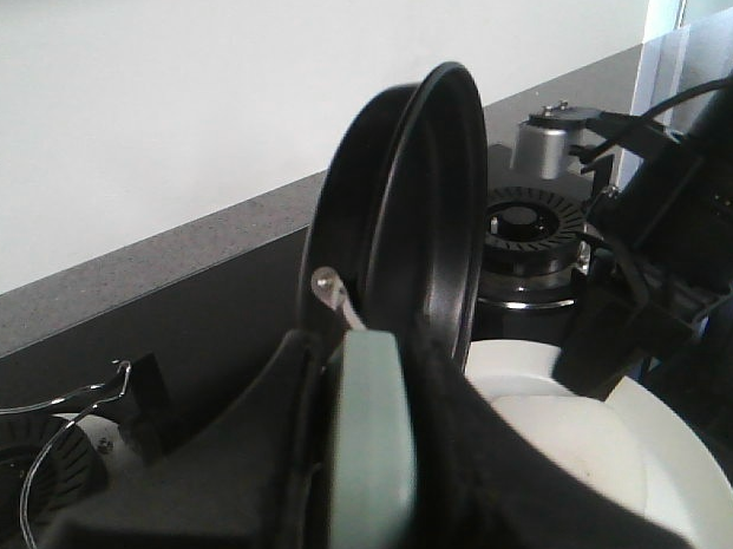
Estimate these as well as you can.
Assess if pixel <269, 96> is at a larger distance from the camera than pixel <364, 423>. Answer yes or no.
yes
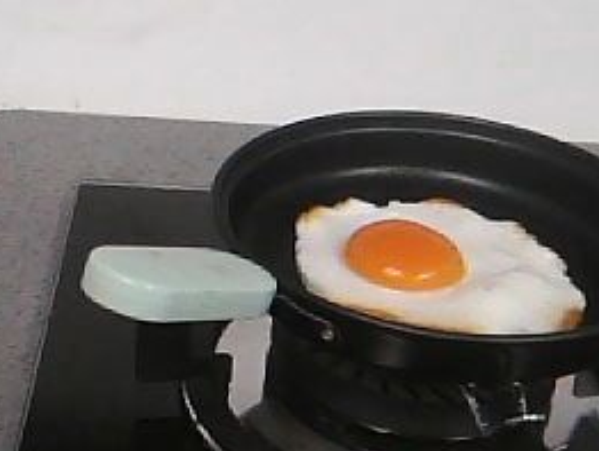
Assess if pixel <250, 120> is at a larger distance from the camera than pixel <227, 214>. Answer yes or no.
yes
